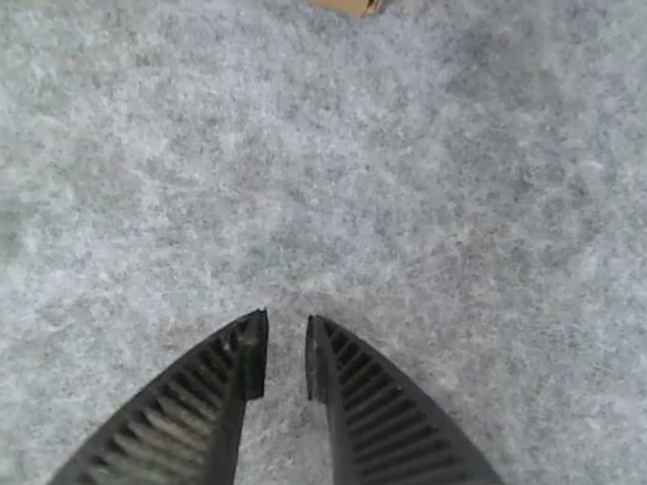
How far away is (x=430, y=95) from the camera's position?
0.481 feet

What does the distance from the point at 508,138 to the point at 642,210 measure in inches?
1.64

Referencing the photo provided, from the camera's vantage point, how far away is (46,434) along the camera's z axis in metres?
0.132

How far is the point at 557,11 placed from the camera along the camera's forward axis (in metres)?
0.151

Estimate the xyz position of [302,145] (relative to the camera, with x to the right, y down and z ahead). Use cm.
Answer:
(-0.6, -2.5, 14.3)

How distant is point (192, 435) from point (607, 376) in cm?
11.0

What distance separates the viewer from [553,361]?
0.471ft

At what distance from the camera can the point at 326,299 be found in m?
0.139

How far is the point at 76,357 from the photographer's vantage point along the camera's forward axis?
0.133 metres

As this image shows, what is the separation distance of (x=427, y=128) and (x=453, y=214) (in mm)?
24

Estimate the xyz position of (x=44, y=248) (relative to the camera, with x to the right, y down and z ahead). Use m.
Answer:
(-0.068, 0.001, 0.135)

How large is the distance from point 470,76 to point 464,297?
0.194 ft

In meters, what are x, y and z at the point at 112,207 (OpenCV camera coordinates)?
(-0.052, -0.009, 0.137)

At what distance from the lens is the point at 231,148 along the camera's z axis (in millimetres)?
141

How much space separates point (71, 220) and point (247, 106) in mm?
52

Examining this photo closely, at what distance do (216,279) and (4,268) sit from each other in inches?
1.98

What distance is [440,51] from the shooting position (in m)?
0.148

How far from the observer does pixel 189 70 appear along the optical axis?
5.60 inches
